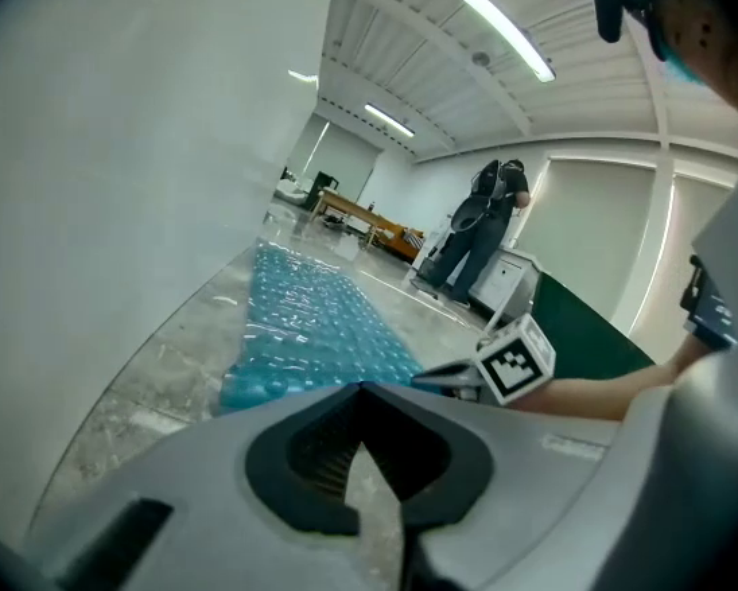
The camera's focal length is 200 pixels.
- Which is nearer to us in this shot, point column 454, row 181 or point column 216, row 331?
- Point column 216, row 331.
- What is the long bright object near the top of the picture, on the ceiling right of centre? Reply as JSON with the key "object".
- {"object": "ceiling light"}
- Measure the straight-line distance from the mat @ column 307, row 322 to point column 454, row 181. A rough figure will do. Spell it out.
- Fifteen feet.
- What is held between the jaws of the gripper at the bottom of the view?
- Nothing that can be seen
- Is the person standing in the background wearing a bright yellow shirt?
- No, the person standing in the background is wearing a dark shirt.
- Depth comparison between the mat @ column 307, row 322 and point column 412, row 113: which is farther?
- Point column 412, row 113.
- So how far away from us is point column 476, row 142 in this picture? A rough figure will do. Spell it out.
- Eleven feet.
